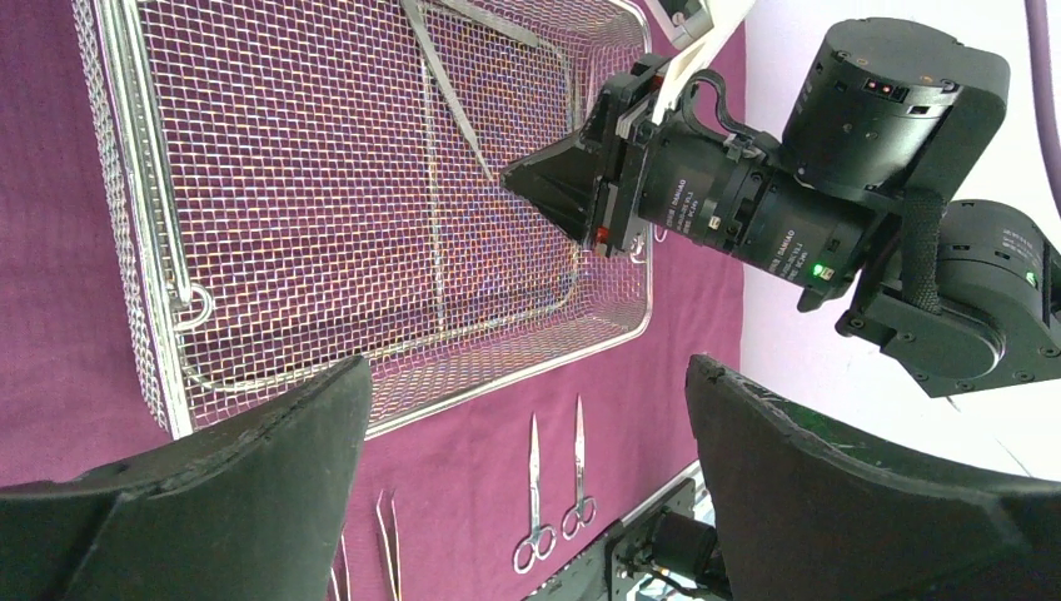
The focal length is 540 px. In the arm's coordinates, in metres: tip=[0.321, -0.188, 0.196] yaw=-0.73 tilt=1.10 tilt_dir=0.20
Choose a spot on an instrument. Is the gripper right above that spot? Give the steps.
Instrument: at (579, 513)
Spot straight below the gripper: (252, 321)
Error right in the image ≈ 0.291 m
Error up in the image ≈ -0.212 m
Image right, in the arm's axes = (cos(yaw), sin(yaw)) = (cos(-0.73), sin(-0.73)) = (0.745, -0.667)
Image up, in the arm's axes = (-sin(yaw), cos(yaw)) = (0.667, 0.745)
Move = error right * image right + error up * image up = 0.291 * (0.745, -0.667) + (-0.212) * (0.667, 0.745) = (0.075, -0.352) m
Target = tip + move = (0.321, -0.188) + (0.075, -0.352) = (0.396, -0.540) m
Distance to move = sqrt(0.075^2 + (-0.352)^2) = 0.360 m
Lined up (within 0.02 m)? 0.360 >= 0.02, so no
